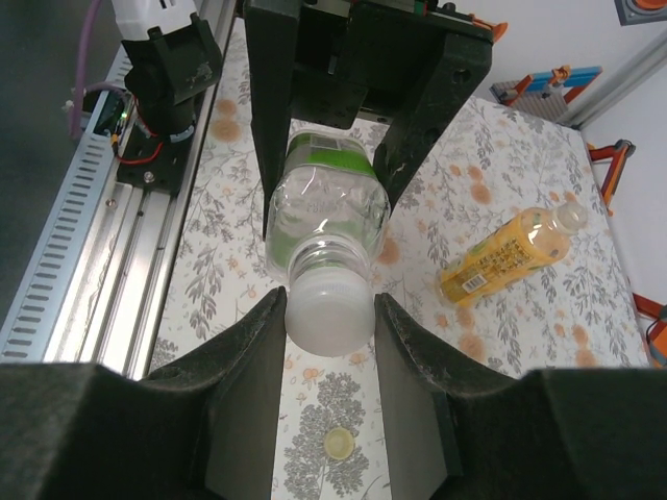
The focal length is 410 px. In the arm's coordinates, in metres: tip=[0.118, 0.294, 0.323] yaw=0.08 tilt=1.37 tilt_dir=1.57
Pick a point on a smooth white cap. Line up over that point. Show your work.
Smooth white cap: pixel (328, 321)
Spot straight below the gripper: (330, 301)
Offset right in the picture ≈ -0.003 m
Offset up in the picture ≈ -0.010 m
Picture right, in the arm's axes = (cos(yaw), sin(yaw)) = (cos(0.08), sin(0.08)) = (0.997, 0.080)
Picture up, in the arm's axes = (-sin(yaw), cos(yaw)) = (-0.080, 0.997)
Move = offset right × picture right + offset up × picture up = -0.003 × (0.997, 0.080) + (-0.010) × (-0.080, 0.997) = (-0.002, -0.010) m
Target = tip + move = (0.118, 0.294) + (-0.002, -0.010) = (0.116, 0.284) m
Length of the move = √((-0.002)² + (-0.010)²) = 0.010 m
Lined up before moving (within 0.02 m)? 0.010 < 0.02, so yes
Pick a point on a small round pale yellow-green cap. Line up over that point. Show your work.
Small round pale yellow-green cap: pixel (337, 444)
Spot straight below the gripper: (330, 301)
Offset right in the picture ≈ 0.117 m
Offset up in the picture ≈ -0.035 m
Picture right, in the arm's axes = (cos(yaw), sin(yaw)) = (cos(0.08), sin(0.08)) = (0.997, 0.080)
Picture up, in the arm's axes = (-sin(yaw), cos(yaw)) = (-0.080, 0.997)
Move = offset right × picture right + offset up × picture up = 0.117 × (0.997, 0.080) + (-0.035) × (-0.080, 0.997) = (0.119, -0.026) m
Target = tip + move = (0.118, 0.294) + (0.119, -0.026) = (0.237, 0.268) m
Length of the move = √(0.119² + (-0.026)²) = 0.122 m
Lined up before moving (within 0.02 m)? 0.122 ≥ 0.02, so no
